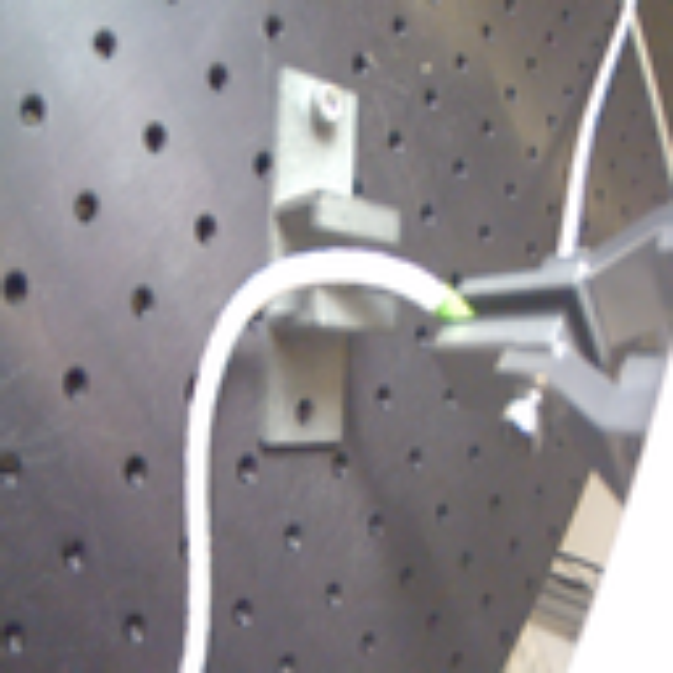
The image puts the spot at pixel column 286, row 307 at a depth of 15.4 cm.
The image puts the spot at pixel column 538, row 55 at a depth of 25.3 cm.
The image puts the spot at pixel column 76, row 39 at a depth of 12.9 cm.
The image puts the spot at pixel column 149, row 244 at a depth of 14.4 cm.
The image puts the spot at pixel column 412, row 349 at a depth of 20.3 cm.
